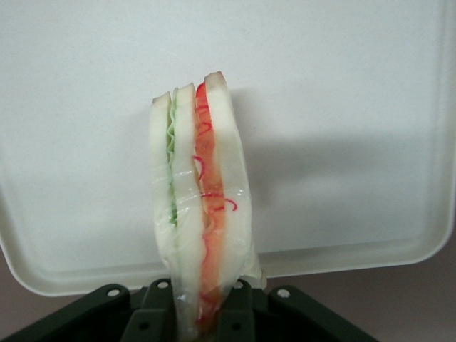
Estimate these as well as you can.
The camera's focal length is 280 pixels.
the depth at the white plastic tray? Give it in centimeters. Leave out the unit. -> 21.2
